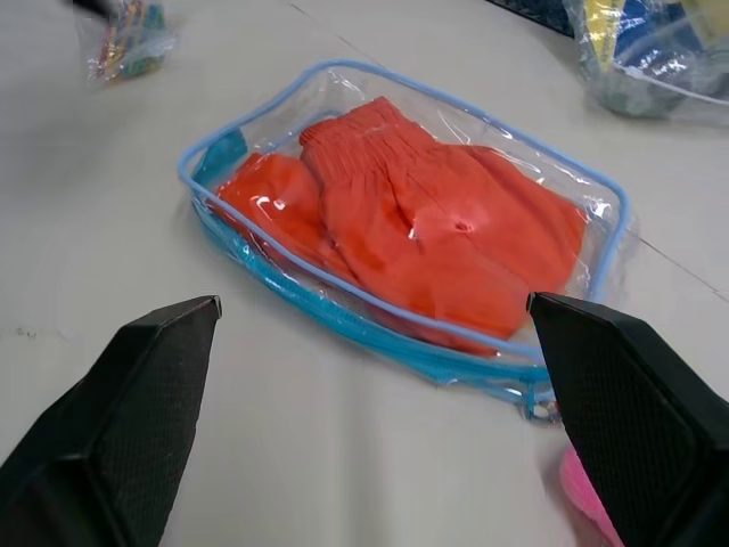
Query: Tell me the distance from the viewpoint to the point at [373, 129]. Measure in cm. Return JSON.
Result: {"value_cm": 30.0}
Query: What's the length of the vector from the point at [604, 356] to the point at [525, 261], in cm? Return JSON.
Result: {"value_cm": 19.9}
Query: How far would I have to move to get from the point at [426, 198] to the pouch at [228, 144] in a straight line, in cm? Return JSON.
Result: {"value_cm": 12.6}
Query: How far away from the viewer does the point at [379, 318] sit, in cm? Return JSON.
Result: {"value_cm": 23.3}
Query: Work out how far the point at [379, 318] is from the point at [112, 397]. Measure in cm. Return JSON.
Result: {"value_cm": 17.8}
